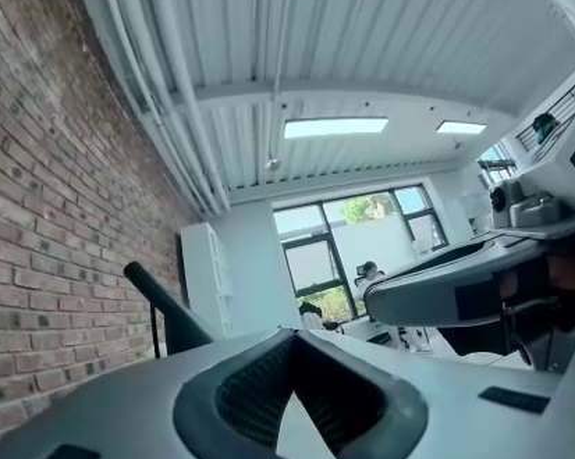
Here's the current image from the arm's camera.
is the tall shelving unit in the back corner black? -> No, the tall shelving unit is white.
How far from the camera would you say point 201,100 is? -> 1.51 m.
Please determine whether point 113,107 is closer to the camera than the lamp at 164,316. Answer yes or no. -> No.
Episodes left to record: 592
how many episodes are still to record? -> 592 episodes
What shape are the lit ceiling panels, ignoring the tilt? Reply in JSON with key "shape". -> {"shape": "rectangular"}
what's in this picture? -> A tilted wide-angle view of a bright workspace with large windows, desks, equipment and someone in the background, with dark gripper fingers in the foreground.
I want to know how far point 215,273 is from the camera. -> 1.78 m.
